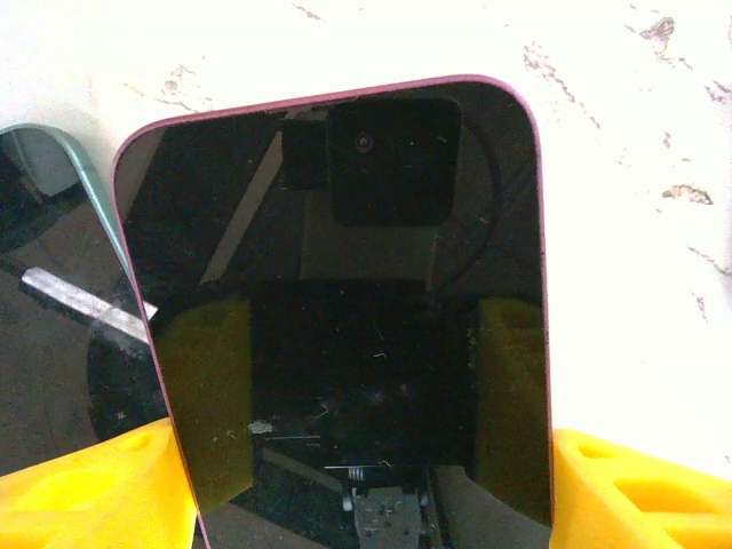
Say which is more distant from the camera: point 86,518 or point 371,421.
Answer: point 371,421
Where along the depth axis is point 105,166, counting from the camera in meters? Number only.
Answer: 0.124
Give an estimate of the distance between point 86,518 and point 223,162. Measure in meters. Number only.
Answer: 0.054
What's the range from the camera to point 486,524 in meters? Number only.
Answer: 0.089
